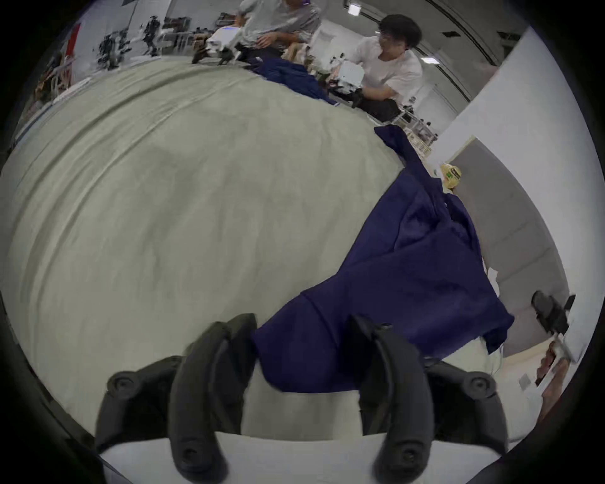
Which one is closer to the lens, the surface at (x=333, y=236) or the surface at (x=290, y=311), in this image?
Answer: The surface at (x=290, y=311).
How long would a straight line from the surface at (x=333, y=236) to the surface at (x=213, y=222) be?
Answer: 10.7 centimeters.
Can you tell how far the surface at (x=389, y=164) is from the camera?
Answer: 36.5 centimeters.
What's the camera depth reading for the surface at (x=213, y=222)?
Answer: 12.5 centimeters.
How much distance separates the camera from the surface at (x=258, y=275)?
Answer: 12.2 centimeters.
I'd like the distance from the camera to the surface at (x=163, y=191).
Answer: 11.7 centimeters.
